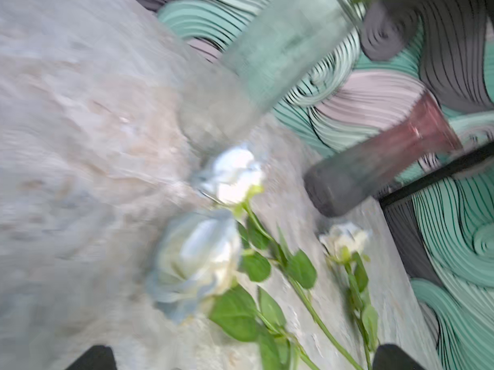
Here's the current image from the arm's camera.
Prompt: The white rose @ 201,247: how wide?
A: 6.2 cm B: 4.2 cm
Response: A

